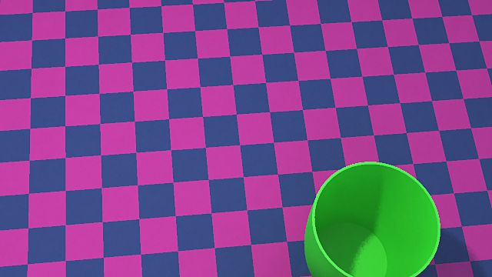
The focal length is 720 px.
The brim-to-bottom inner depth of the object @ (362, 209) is 10.1 centimetres.
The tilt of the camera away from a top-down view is 25 degrees.
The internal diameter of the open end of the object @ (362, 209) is 8.5 centimetres.
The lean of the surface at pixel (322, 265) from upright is 1 degree.
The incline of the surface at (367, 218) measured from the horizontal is 76 degrees.
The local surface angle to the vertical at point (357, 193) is 6 degrees.
